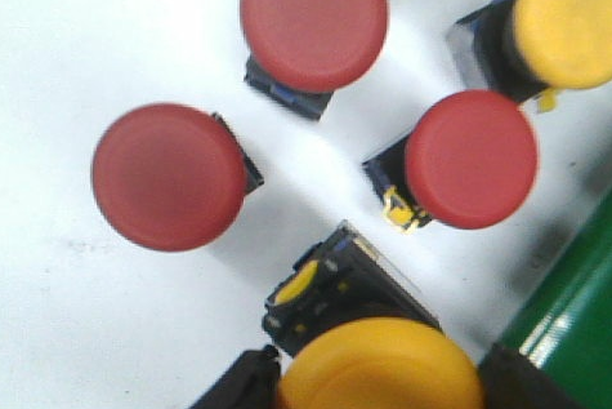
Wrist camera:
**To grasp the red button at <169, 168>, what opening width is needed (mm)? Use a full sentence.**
Width-wise, the red button at <169, 168> comes in at 38 mm.

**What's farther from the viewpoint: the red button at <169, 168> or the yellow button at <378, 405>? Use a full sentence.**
Of the pair the red button at <169, 168> and the yellow button at <378, 405>, the one farther out is the red button.

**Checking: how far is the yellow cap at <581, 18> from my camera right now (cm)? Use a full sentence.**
The estimated depth of the yellow cap at <581, 18> from the camera is 18 cm.

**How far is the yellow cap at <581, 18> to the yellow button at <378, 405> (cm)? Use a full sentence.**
Measured in 3D, the distance from the yellow cap at <581, 18> to the yellow button at <378, 405> is 12 cm.

